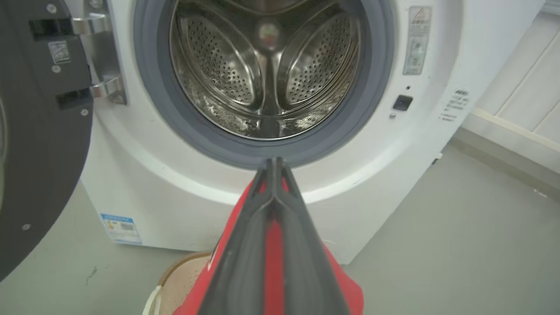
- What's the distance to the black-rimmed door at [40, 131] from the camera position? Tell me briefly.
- Roughly 22.1 centimetres from the viewpoint.
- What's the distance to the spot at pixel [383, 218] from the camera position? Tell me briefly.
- Roughly 45.0 centimetres from the viewpoint.
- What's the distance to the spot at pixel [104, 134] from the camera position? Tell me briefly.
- Roughly 32.4 centimetres from the viewpoint.
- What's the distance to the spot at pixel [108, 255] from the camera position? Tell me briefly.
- Roughly 50.7 centimetres from the viewpoint.
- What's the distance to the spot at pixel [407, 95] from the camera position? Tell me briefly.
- Roughly 30.8 centimetres from the viewpoint.
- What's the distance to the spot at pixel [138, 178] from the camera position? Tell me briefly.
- Roughly 37.7 centimetres from the viewpoint.
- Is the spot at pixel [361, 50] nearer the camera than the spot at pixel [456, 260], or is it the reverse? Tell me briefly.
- the spot at pixel [361, 50]
